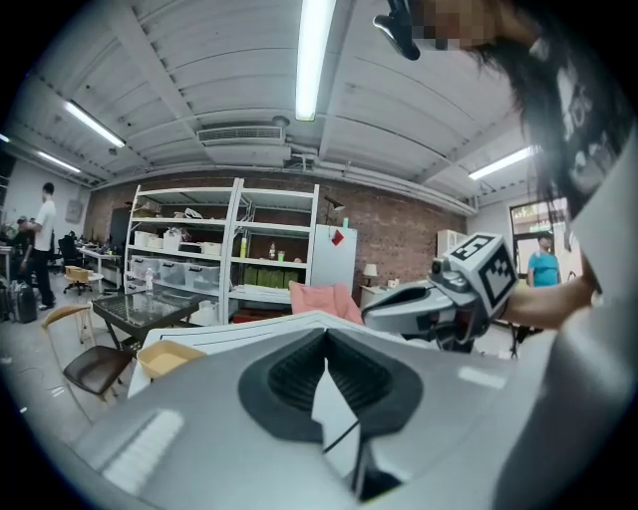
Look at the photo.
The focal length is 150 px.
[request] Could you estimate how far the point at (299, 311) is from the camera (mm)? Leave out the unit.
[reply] 1268
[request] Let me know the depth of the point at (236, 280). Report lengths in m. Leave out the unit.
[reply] 2.165
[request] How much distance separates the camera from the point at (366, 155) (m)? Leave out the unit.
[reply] 2.320
